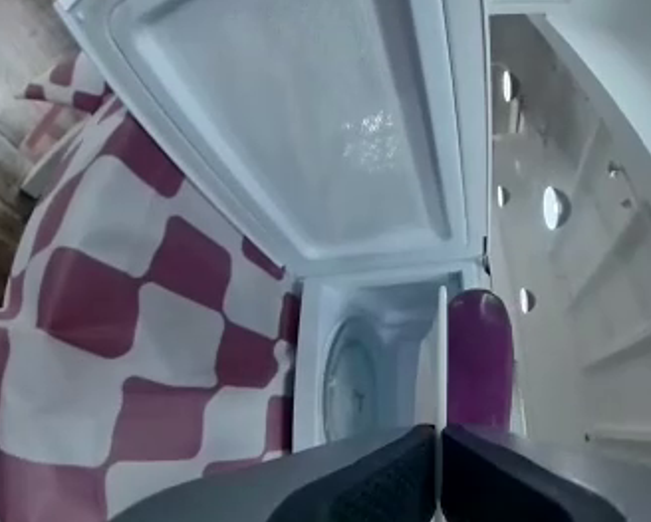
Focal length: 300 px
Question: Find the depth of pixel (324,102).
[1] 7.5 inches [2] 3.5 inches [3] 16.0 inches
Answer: 1

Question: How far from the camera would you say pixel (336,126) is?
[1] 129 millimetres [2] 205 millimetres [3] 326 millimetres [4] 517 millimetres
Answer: 2

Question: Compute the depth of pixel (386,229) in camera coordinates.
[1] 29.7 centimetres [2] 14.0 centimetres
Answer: 1

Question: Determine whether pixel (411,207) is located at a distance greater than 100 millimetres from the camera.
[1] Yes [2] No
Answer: 1

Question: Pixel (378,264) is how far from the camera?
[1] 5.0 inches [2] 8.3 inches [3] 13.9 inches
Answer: 3

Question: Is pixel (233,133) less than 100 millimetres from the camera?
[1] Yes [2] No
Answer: 2

